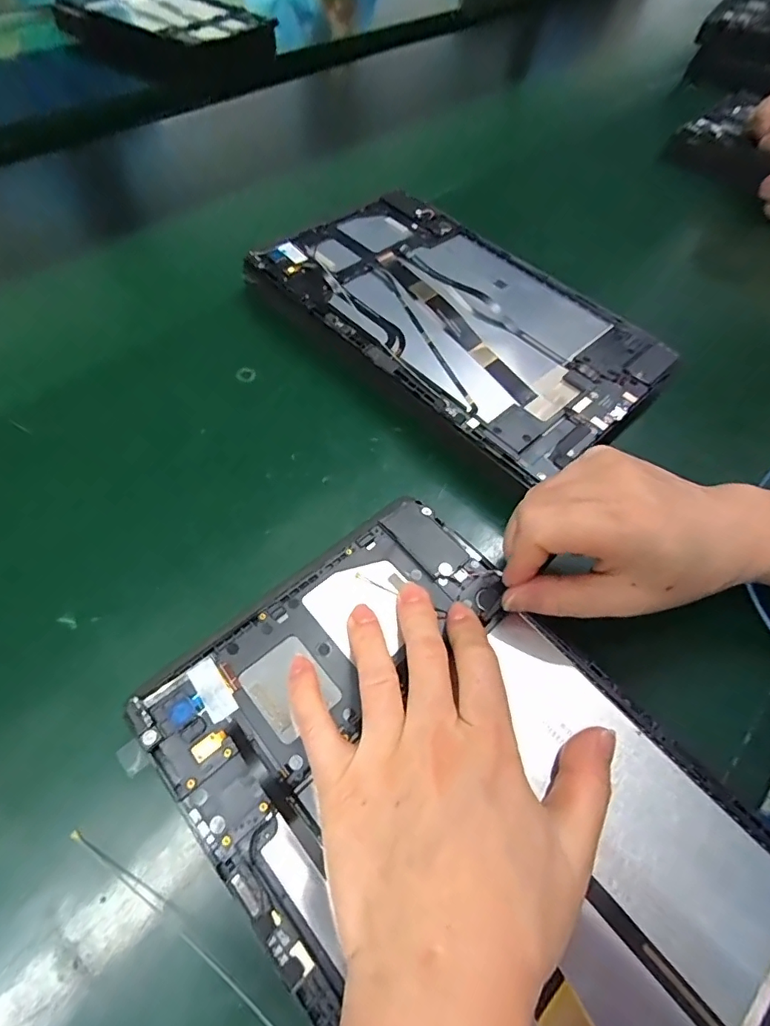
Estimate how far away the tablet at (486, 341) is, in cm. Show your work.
Edge pixels: (331, 221), (618, 437)
Actual span ≈ 22.8 cm
Span in pixels = √((618 - 331)² + (437 - 221)²) = 359 px
Focal length ≈ 500 px
Depth = focal length · actual span / span in pixels = 500 · 22.8 / 359 = 31.8 cm
